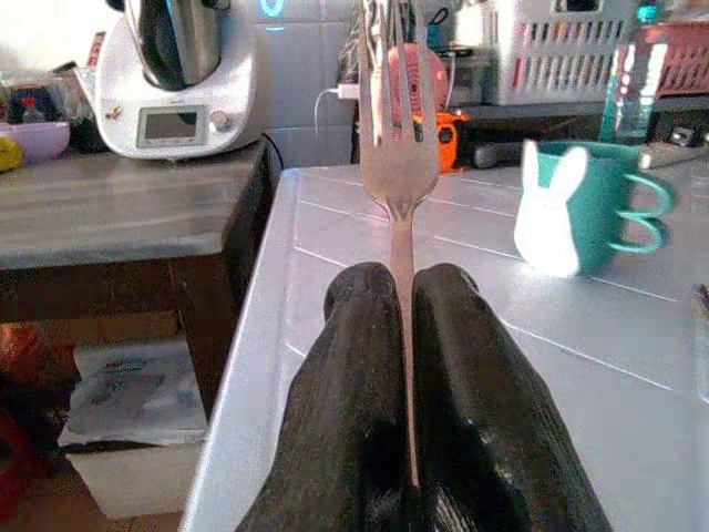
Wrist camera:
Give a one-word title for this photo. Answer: Kitchen
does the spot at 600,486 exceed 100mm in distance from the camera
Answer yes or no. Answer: yes
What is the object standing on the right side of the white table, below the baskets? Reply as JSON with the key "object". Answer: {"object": "green mug with a white rabbit shape"}
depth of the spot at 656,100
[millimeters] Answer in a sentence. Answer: The scene depth at the spot at 656,100 is 783mm.
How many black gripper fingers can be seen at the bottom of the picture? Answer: Two fingers
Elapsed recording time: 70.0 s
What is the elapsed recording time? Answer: The elapsed recording time is 70.0 s.
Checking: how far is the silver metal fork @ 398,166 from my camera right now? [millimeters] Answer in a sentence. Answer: Looking through the camera, the silver metal fork @ 398,166 is about 129mm away.
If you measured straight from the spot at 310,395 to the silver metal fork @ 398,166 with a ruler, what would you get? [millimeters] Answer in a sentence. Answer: The actual distance between the spot at 310,395 and the silver metal fork @ 398,166 is close to 82mm.
